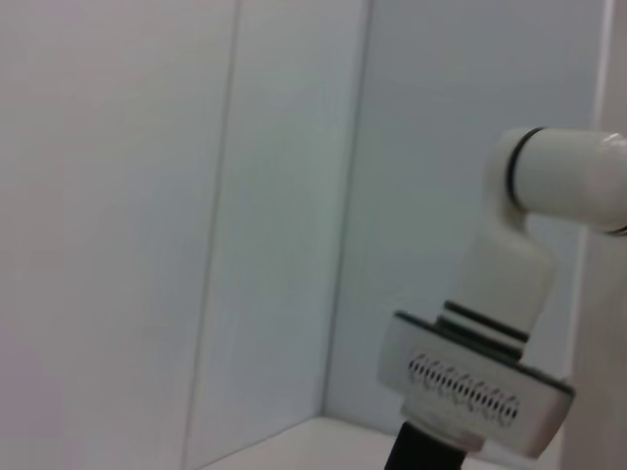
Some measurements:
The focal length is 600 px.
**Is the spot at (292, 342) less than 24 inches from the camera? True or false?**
false

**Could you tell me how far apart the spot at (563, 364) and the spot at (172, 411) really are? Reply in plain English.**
As the crow flies, the spot at (563, 364) to the spot at (172, 411) is 23.2 inches.

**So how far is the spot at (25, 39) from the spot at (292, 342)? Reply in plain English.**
Taking depth into account, the spot at (25, 39) and the spot at (292, 342) are 23.8 inches apart.

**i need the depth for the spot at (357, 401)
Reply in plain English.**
The z-distance from the camera to the spot at (357, 401) is 41.2 inches.

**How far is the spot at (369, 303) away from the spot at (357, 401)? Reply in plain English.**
The actual distance between the spot at (369, 303) and the spot at (357, 401) is close to 6.9 inches.

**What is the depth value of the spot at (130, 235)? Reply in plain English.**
From the lens, the spot at (130, 235) is about 23.7 inches away.

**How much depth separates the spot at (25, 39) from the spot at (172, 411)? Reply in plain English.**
With the spot at (25, 39) set to zero depth, the spot at (172, 411) sits at 8.8 inches.

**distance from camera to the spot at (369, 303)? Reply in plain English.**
The scene depth at the spot at (369, 303) is 41.0 inches.

